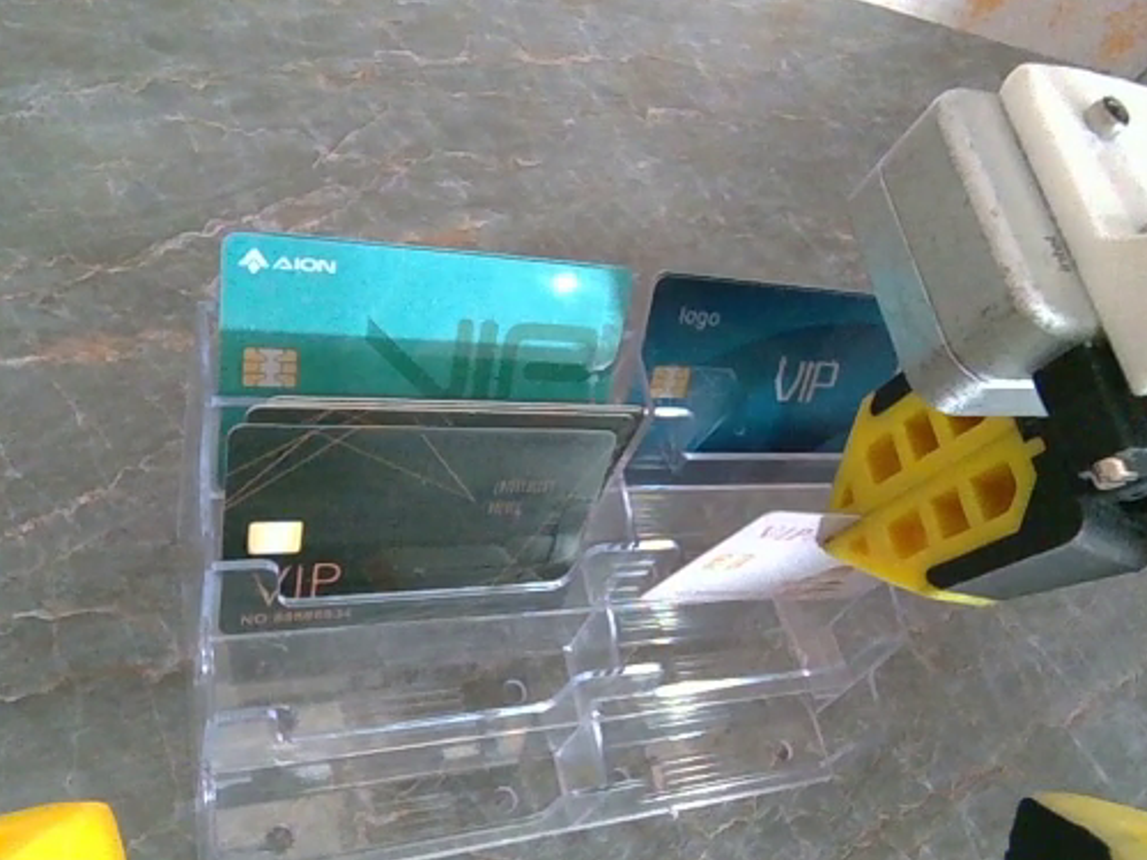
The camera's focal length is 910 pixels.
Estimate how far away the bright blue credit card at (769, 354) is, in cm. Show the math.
Actual size ≈ 4.5 cm
Edges: (760, 451), (776, 287)
Apparent size = √((776 − 760)² + (451 − 287)²) = 165 px
Depth = focal length × actual size / apparent size = 910 × 4.5 / 165 = 24.8 cm
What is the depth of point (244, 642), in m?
0.248
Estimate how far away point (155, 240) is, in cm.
29.8
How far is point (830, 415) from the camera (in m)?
0.255
